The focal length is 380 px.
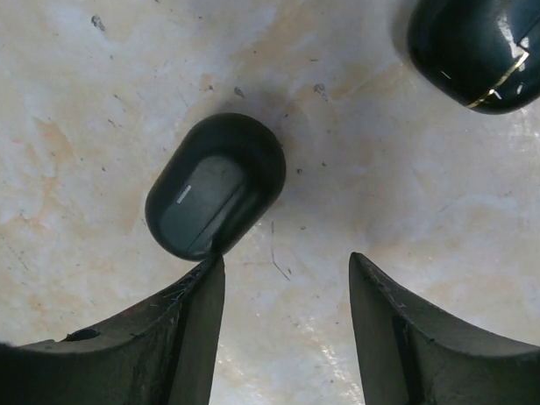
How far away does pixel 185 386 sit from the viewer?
9.2cm

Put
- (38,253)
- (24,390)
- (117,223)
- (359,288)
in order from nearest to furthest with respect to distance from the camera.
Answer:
(24,390), (359,288), (117,223), (38,253)

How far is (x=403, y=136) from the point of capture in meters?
0.13

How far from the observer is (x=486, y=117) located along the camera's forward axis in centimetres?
12.3

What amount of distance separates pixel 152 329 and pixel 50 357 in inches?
1.40

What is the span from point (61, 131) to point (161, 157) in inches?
1.81

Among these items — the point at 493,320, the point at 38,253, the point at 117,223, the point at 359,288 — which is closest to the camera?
the point at 359,288

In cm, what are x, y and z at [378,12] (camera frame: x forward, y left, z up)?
(11.7, -3.4, 6.0)

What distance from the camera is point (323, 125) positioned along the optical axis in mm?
138

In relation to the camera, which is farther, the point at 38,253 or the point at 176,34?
the point at 38,253

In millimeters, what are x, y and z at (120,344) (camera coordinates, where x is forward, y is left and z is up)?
(65, 25, -24)

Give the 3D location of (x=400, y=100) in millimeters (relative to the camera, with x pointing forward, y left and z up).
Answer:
(127, -45, 35)

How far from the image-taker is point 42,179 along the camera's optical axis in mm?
183

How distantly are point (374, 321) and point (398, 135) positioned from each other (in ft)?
0.22

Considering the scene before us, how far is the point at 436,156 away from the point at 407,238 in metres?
0.04

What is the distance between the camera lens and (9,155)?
7.13 inches

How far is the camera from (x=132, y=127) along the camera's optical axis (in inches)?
6.24

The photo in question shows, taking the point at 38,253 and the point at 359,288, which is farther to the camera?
the point at 38,253

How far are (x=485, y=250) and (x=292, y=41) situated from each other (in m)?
0.11

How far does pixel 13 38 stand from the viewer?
0.502ft

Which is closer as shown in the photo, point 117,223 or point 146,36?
point 146,36

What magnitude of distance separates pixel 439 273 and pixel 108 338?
13.1 cm

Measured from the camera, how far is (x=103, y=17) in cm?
14.0
